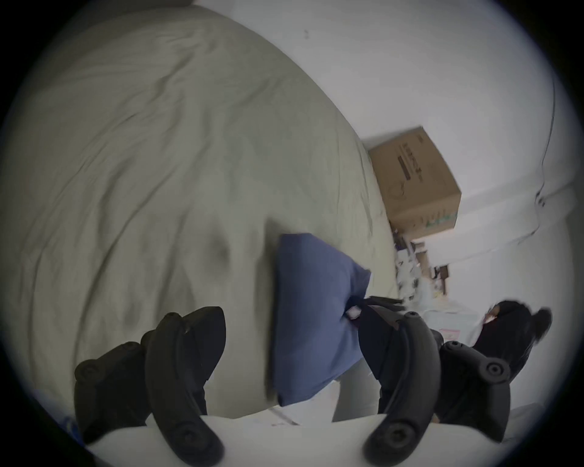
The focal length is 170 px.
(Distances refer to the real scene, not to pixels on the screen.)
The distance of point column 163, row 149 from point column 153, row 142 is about 0.014 m.
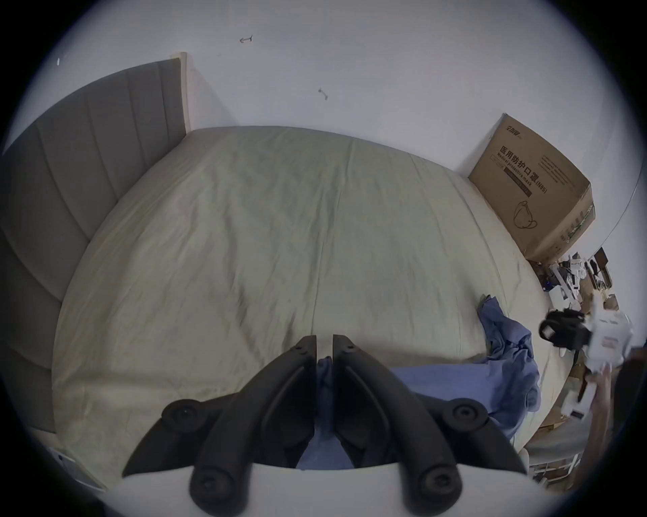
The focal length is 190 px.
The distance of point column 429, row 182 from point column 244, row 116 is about 0.788 m.
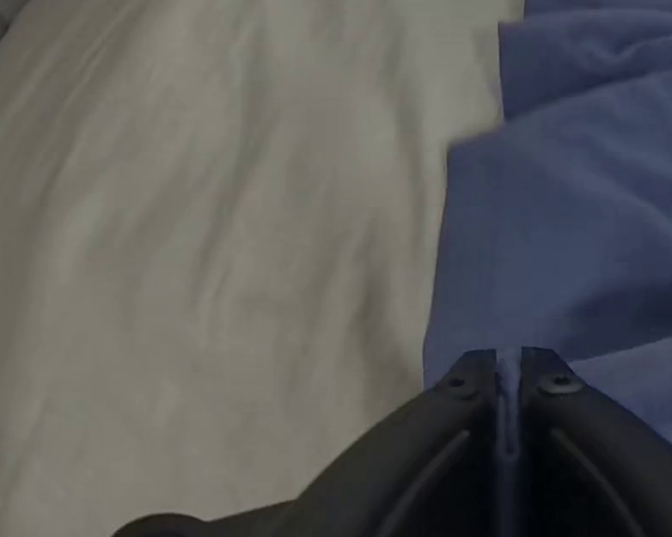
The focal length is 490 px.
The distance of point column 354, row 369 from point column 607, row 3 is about 0.193 m.
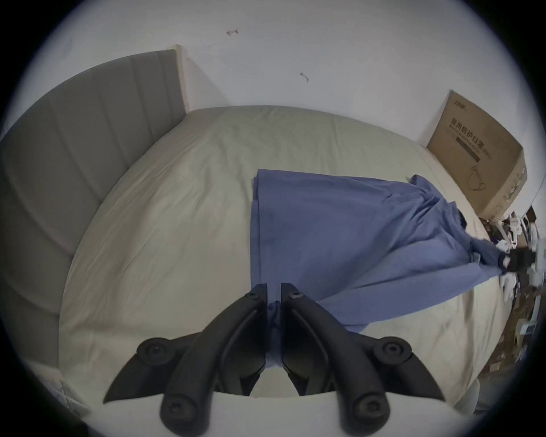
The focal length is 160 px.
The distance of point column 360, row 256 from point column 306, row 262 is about 0.081 m.
